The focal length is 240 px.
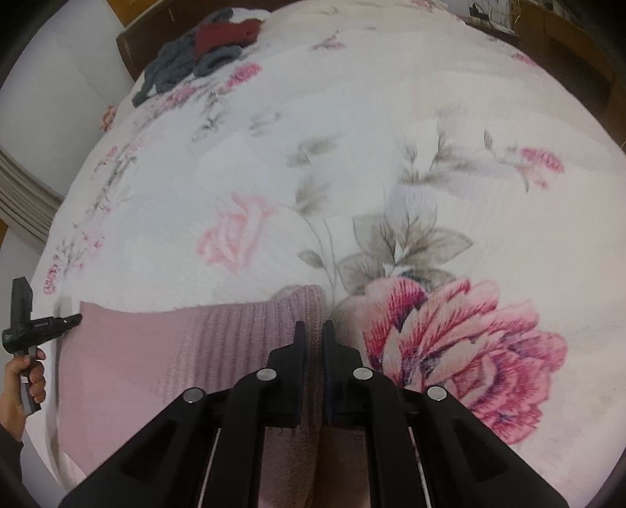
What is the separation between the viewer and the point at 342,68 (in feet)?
0.783

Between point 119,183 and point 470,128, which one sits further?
point 119,183

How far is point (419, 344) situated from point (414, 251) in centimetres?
4.8

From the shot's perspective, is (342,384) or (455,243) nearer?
(342,384)

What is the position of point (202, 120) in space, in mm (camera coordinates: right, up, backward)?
(-186, 242, -318)

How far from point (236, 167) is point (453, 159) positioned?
0.185m

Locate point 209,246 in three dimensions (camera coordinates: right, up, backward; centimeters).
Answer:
(-8.2, 1.5, -17.8)

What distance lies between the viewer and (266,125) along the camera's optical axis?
223 mm

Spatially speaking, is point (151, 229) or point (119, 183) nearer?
point (151, 229)

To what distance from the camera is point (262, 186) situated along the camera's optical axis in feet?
0.595

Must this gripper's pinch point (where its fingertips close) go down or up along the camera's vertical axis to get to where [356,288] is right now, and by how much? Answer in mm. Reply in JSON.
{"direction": "up", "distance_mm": 25}

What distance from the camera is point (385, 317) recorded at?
11.0cm

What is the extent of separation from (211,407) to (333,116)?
0.229 metres

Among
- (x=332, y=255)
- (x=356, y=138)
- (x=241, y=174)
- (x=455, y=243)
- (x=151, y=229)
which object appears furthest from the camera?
(x=151, y=229)

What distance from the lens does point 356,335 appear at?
11.2 centimetres

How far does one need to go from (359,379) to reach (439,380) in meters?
0.043

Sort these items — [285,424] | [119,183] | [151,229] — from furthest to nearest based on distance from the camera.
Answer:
[119,183], [151,229], [285,424]

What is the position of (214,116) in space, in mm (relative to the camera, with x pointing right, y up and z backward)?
(-155, 236, -303)

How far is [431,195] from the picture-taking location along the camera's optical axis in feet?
0.417

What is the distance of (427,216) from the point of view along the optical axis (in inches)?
4.84

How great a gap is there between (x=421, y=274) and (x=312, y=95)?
0.231 metres

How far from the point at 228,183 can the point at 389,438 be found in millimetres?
217

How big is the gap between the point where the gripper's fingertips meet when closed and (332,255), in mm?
44

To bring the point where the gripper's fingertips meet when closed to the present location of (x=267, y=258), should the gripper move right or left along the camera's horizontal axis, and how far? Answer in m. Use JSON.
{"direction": "left", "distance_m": 0.031}

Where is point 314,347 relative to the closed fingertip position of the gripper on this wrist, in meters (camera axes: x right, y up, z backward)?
(0.000, -0.004, 0.014)

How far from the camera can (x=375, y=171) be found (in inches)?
5.83

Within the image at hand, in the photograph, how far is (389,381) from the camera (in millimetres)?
74
